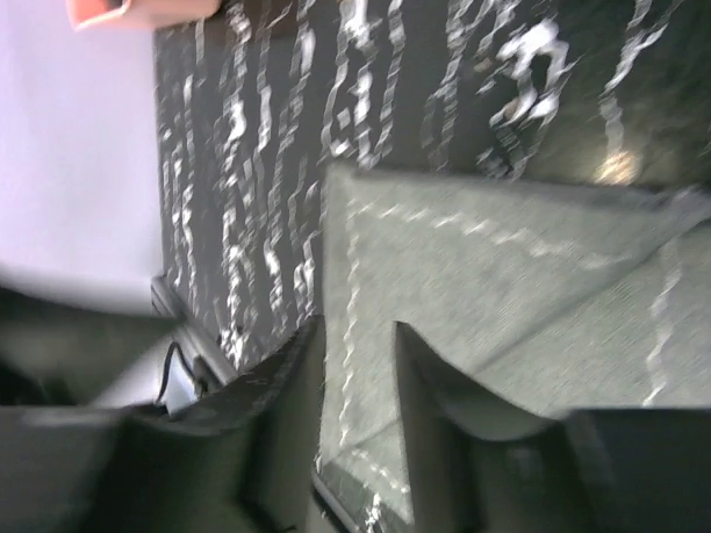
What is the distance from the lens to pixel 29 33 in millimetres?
533

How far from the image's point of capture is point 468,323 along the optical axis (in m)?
0.257

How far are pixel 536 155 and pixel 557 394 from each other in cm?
11.8

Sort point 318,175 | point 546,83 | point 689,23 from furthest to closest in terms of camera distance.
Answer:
point 318,175
point 546,83
point 689,23

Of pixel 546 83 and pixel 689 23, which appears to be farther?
pixel 546 83

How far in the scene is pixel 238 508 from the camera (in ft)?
0.233

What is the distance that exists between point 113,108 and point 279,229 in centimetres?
38.0

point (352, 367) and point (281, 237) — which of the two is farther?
point (281, 237)

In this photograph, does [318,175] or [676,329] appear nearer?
[676,329]

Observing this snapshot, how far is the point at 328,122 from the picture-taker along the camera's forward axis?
1.073ft

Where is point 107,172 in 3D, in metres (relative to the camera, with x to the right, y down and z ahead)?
(-0.356, -0.135, 0.651)

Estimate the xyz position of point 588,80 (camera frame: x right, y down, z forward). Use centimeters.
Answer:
(9.7, -7.8, 18.8)

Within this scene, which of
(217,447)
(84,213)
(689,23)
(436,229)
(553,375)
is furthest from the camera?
(84,213)

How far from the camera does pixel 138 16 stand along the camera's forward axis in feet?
1.391

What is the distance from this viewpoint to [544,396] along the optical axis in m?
0.230

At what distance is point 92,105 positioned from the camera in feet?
1.972

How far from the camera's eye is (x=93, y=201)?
658 mm

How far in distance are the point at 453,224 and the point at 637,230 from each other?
0.308 feet

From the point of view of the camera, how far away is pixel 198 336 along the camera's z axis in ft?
2.113

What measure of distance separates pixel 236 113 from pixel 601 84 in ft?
1.102

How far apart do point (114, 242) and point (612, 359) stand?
70.7 cm

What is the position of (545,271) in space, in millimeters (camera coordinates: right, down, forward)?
(92, 2, 218)

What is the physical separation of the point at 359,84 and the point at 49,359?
0.760ft
